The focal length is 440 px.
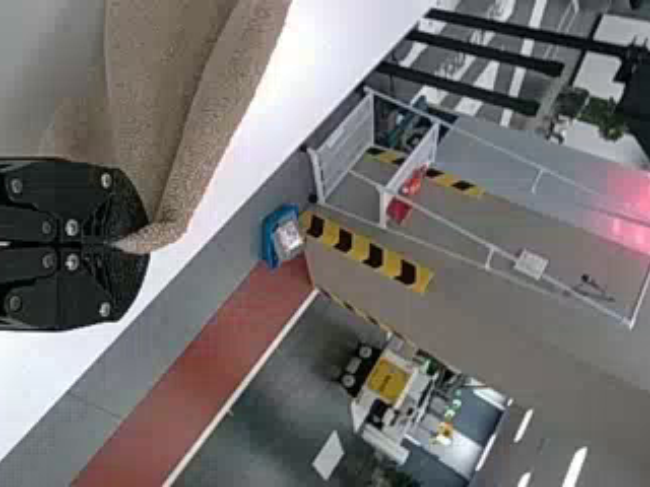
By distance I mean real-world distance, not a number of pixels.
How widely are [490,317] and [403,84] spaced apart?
1601 millimetres

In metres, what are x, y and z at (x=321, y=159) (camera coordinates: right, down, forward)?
(-0.019, -0.436, 2.283)

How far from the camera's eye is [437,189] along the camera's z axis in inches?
99.19

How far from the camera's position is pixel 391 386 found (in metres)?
4.71

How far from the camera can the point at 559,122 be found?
9539 millimetres

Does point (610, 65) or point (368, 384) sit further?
point (610, 65)

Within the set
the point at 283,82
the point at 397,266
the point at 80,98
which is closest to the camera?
the point at 80,98

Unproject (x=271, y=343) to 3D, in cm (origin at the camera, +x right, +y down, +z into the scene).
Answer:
(-36.8, 68.1, 297.2)

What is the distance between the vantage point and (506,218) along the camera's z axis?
2.37 m

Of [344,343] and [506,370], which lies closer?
[506,370]

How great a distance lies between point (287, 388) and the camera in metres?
3.66

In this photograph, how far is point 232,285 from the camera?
2.20m

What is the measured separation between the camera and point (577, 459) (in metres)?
5.23

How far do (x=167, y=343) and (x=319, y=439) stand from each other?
13.412 feet

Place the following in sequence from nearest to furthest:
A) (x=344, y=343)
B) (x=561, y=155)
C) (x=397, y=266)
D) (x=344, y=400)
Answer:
(x=397, y=266)
(x=561, y=155)
(x=344, y=343)
(x=344, y=400)

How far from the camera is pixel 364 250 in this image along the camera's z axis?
92.44 inches

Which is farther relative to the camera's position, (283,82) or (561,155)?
(561,155)

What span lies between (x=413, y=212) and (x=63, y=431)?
1.92m

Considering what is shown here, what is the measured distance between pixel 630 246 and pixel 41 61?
2.56m

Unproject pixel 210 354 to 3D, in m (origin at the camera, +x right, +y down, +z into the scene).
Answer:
(-0.620, 0.596, 2.340)

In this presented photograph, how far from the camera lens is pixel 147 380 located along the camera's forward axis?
194.3 centimetres

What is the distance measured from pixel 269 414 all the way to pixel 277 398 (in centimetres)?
15.8

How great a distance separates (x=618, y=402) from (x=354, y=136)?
5.798 ft
